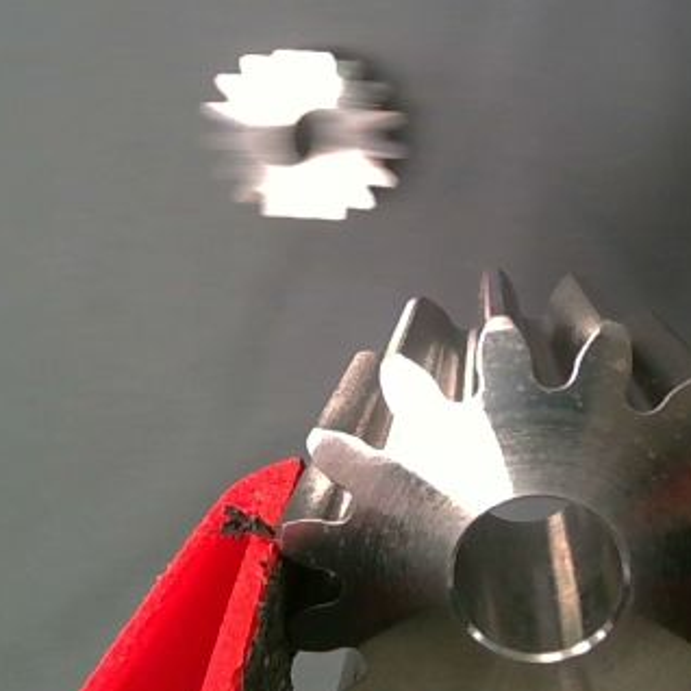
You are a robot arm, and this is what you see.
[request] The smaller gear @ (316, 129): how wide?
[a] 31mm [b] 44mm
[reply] [b]
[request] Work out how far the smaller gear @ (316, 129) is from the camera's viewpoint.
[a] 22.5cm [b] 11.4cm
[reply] [a]
